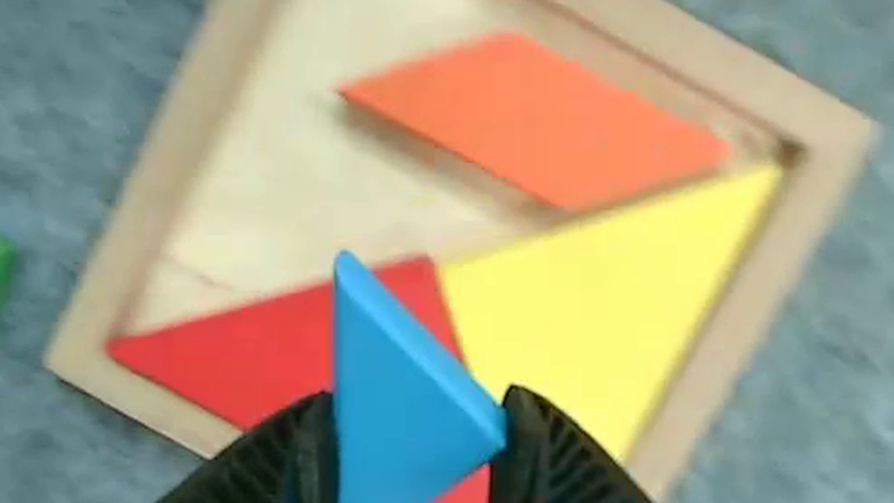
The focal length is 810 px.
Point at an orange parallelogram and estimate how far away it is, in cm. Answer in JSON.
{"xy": [538, 118], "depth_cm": 15.4}
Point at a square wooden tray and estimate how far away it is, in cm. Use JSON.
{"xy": [210, 64], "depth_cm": 15.8}
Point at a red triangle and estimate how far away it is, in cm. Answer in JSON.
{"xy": [232, 350], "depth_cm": 16.2}
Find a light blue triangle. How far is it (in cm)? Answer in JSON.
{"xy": [389, 395], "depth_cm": 11.2}
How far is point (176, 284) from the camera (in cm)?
16.7
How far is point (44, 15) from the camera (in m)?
0.166
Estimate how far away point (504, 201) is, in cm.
16.3
